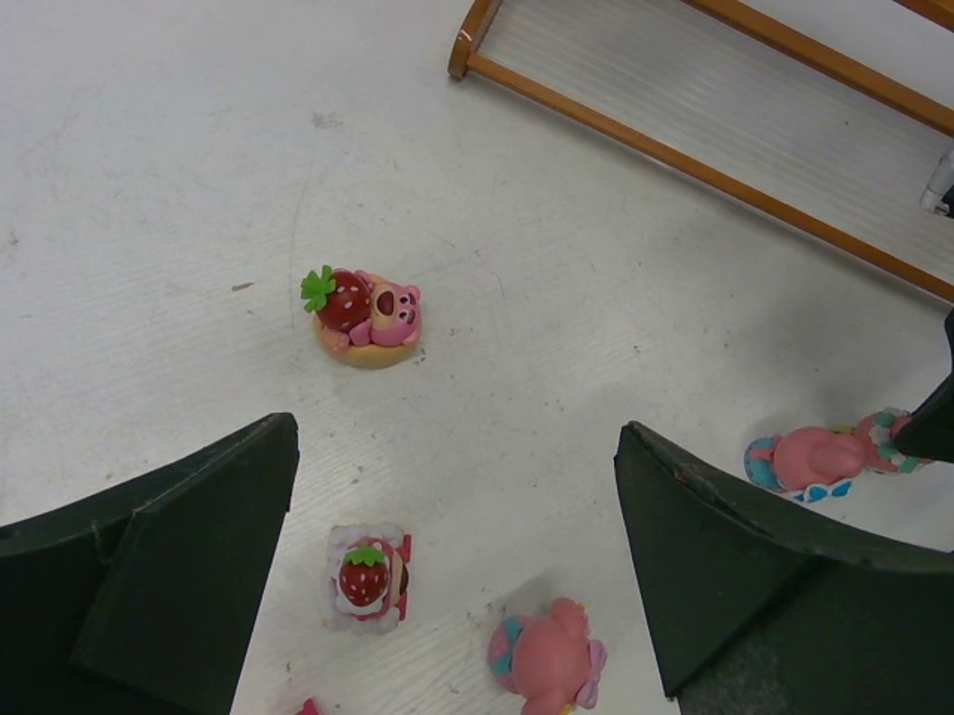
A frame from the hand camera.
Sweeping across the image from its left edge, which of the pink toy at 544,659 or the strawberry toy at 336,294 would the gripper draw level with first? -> the strawberry toy
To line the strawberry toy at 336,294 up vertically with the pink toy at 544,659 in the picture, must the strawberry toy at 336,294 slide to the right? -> yes
